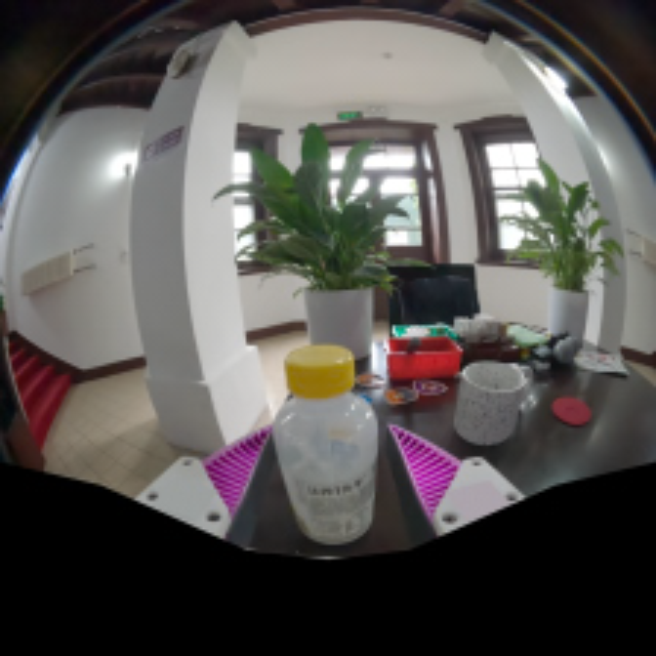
Relative to the camera, the spot at pixel (458,226) sits at a depth of 2.94 meters.
Relative to the camera, the spot at pixel (490,180) sits at a depth of 2.58 meters.
Relative to the camera, the spot at pixel (267,525) sits at a depth of 0.18 meters.
Relative to the camera, the spot at pixel (505,250) sits at a depth of 2.78 meters.
Relative to the camera, the spot at pixel (320,393) sits at a depth of 0.13 meters.
Relative to the camera, the spot at pixel (472,226) sits at a depth of 2.89 meters.
In this image, the depth of the spot at pixel (142,358) is roughly 2.53 meters.
